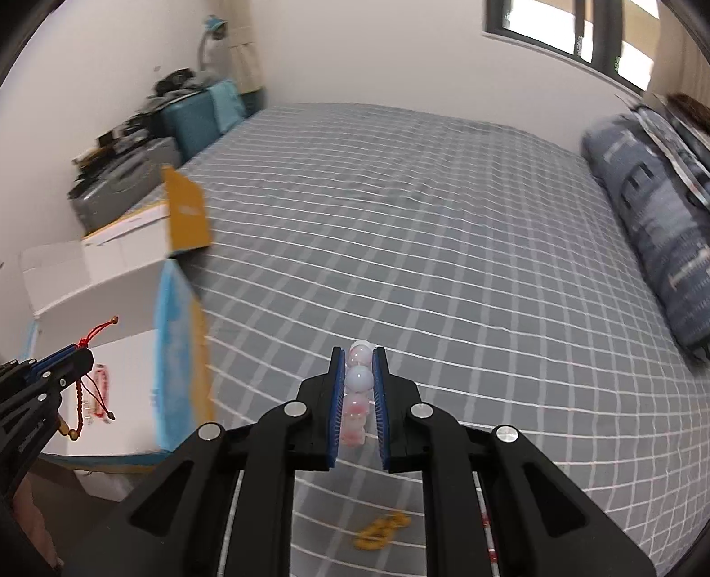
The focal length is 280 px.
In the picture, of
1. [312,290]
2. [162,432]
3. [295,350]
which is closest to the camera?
[162,432]

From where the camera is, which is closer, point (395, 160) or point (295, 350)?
point (295, 350)

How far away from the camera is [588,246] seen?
0.478 meters

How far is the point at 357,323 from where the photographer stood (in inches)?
14.35

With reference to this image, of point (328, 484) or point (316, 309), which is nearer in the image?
point (328, 484)

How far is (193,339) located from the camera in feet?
0.989

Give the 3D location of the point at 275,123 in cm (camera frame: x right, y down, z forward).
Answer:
(-31.9, -65.1, 92.7)

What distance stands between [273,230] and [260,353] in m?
0.267

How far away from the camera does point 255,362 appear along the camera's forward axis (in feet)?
1.064

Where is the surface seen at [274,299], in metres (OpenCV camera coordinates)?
(-0.117, 0.016, 0.393)

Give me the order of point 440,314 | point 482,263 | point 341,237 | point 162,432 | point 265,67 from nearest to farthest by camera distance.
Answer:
point 162,432 < point 440,314 < point 482,263 < point 341,237 < point 265,67

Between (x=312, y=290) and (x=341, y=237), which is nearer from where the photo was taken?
(x=312, y=290)

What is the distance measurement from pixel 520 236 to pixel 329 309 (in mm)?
425

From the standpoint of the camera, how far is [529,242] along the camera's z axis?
48.8 cm

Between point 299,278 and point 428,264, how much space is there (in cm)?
20.9

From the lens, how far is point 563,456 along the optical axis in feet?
0.705

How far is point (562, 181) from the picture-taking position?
637 mm

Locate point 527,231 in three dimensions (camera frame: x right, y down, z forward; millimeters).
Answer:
(376, -125, 512)

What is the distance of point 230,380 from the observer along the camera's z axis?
0.307 meters

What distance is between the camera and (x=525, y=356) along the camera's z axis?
31.5 cm

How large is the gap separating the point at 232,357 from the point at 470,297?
0.347 metres

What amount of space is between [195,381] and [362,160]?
2.242 feet

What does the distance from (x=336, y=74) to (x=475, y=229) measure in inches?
36.18
